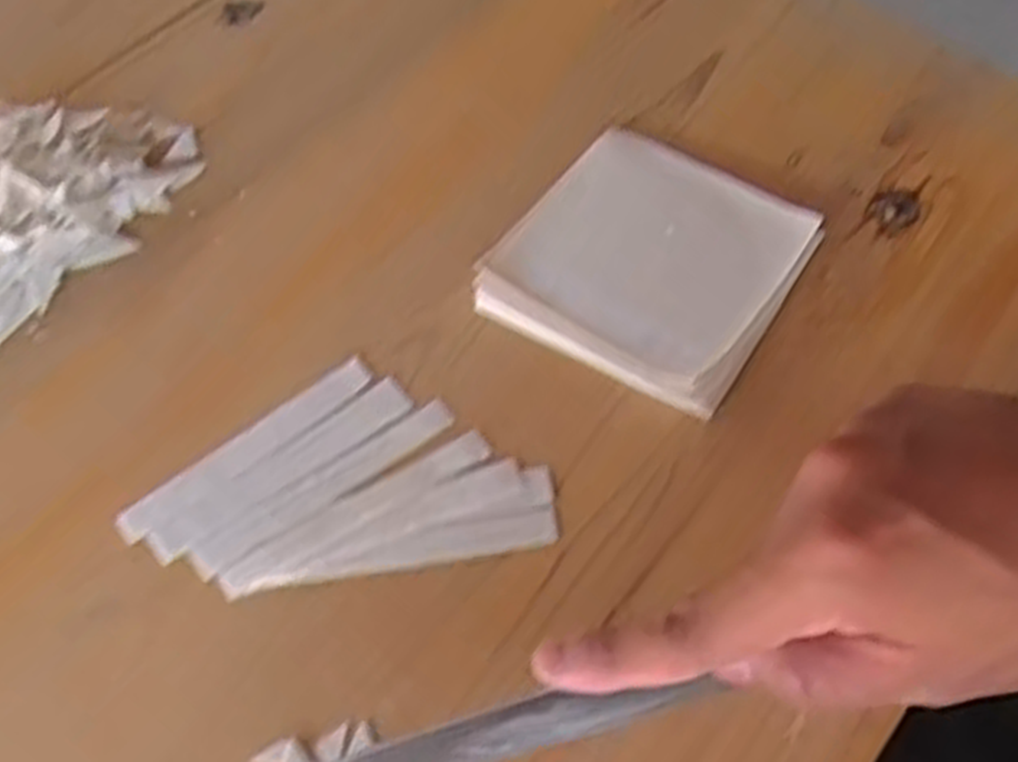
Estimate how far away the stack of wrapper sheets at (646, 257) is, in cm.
44.0
